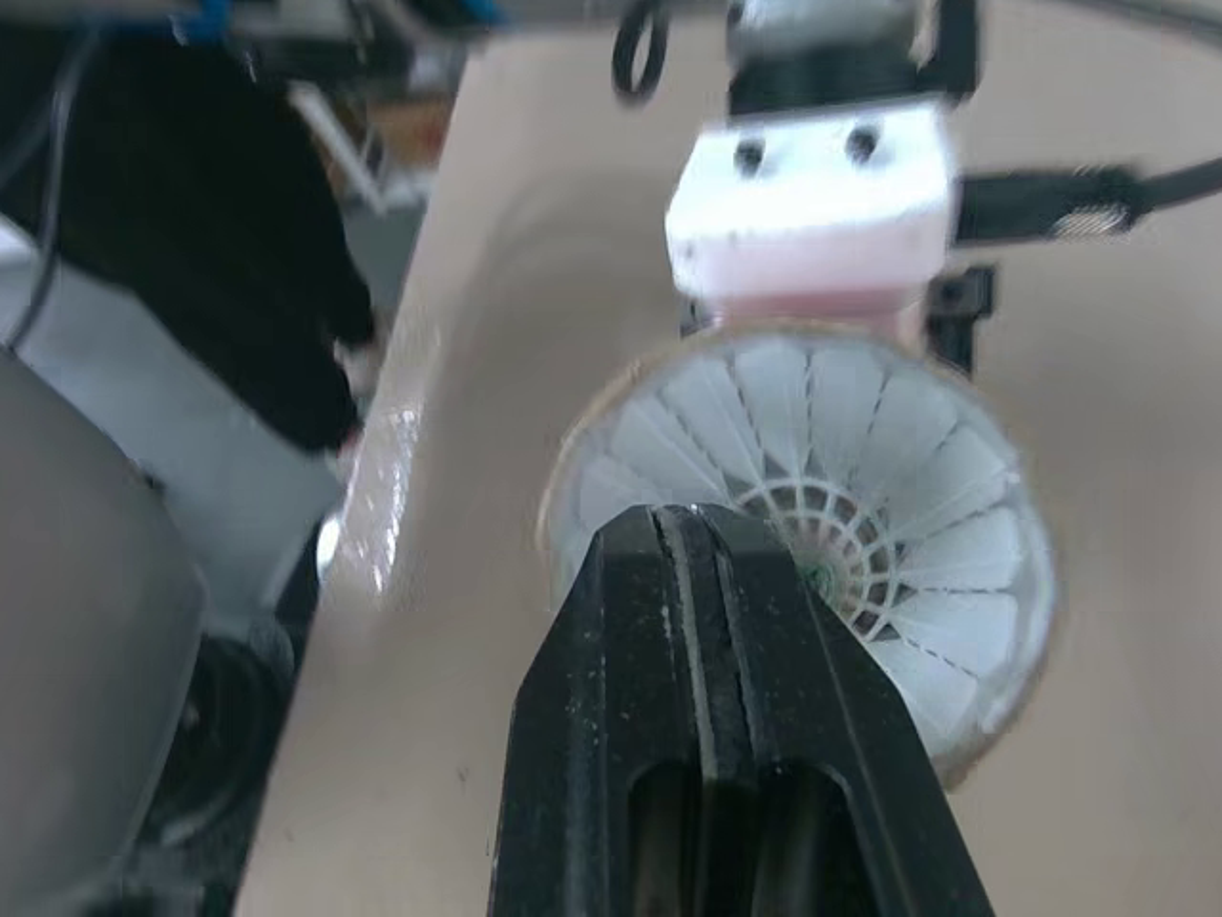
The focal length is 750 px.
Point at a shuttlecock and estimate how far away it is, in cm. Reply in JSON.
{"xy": [900, 480], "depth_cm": 11.6}
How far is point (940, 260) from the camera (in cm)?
12.6
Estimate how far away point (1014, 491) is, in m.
0.109
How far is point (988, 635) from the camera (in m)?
0.107
